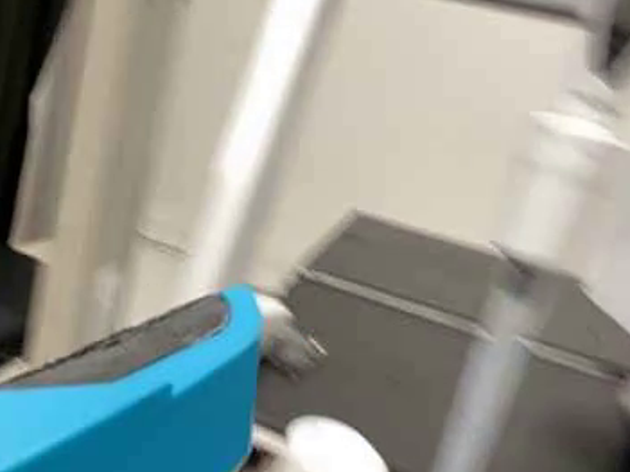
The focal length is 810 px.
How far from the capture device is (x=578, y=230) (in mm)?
303

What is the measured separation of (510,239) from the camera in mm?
320

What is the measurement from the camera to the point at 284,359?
481mm

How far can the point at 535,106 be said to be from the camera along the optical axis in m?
0.95

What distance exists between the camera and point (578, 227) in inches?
11.90

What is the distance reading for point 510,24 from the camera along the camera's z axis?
0.94 meters
